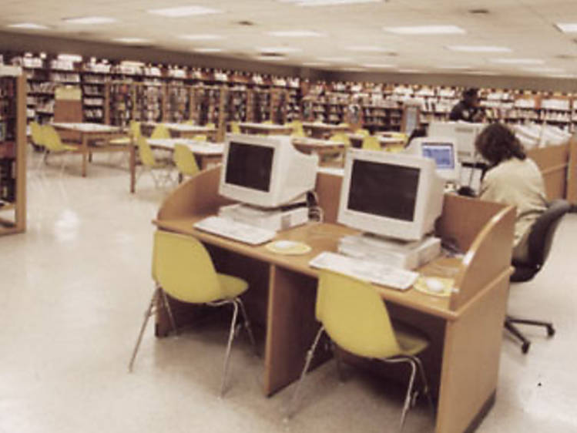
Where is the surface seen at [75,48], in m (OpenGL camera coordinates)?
(-5.19, 4.09, -14.17)

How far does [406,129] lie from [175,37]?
298 inches

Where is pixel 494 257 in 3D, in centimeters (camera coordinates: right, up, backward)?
(91, -18, -255)

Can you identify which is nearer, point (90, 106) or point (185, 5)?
point (185, 5)

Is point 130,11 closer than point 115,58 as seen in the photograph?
Yes

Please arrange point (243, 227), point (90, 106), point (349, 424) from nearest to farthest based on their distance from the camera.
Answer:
point (349, 424), point (243, 227), point (90, 106)

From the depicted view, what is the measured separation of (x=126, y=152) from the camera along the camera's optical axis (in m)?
12.1

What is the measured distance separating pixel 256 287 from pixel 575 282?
2.94 metres

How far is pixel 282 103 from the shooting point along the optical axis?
667 inches

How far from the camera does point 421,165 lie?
2.67 meters

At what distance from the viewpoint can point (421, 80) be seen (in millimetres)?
19269

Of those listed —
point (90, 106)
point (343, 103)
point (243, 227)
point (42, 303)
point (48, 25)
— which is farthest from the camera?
point (343, 103)

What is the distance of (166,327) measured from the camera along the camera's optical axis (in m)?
3.51

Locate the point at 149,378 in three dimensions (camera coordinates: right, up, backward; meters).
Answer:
(-0.71, -0.83, -2.98)

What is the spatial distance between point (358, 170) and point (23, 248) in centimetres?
348

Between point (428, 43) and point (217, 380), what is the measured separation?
8.83 metres

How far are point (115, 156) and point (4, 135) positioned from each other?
641 centimetres

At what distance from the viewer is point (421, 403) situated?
2909 millimetres

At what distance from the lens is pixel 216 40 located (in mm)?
12210

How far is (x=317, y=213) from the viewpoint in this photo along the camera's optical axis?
353 cm

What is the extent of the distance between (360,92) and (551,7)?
13.2m

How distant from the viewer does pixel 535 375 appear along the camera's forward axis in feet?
10.7

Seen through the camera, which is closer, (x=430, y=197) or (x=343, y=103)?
(x=430, y=197)
